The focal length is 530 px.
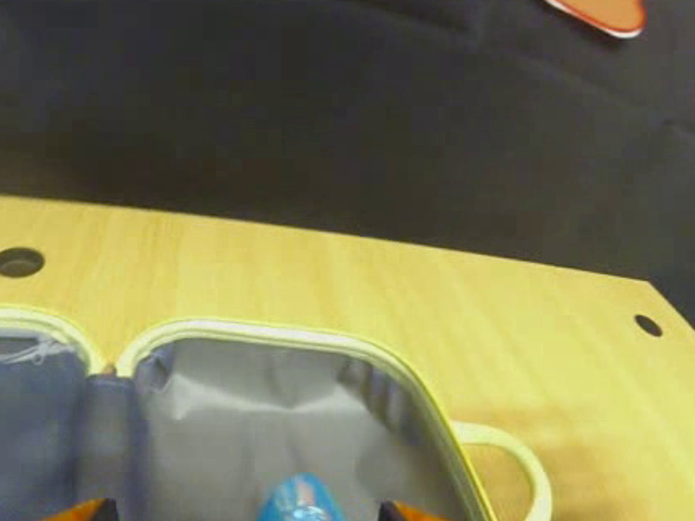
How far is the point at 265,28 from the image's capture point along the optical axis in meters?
0.465

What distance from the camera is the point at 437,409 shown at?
0.355m

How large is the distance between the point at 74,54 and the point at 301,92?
0.795 ft

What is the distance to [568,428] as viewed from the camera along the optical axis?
49.7 cm

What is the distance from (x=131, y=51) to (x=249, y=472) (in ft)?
1.485

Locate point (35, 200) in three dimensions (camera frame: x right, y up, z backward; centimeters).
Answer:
(-40.3, 9.6, -59.2)

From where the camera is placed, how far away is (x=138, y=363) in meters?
0.326

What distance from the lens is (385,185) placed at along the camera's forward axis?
2.094ft

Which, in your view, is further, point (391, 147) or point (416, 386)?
point (391, 147)

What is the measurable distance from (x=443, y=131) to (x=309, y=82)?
0.554 ft

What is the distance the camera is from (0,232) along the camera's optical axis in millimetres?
509

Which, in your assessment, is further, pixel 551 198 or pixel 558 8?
pixel 551 198

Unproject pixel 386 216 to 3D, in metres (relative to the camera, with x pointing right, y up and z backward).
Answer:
(0.053, 0.066, -0.687)

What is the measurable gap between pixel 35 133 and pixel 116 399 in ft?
1.322

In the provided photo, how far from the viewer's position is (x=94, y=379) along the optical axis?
0.944 feet

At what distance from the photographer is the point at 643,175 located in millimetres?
652

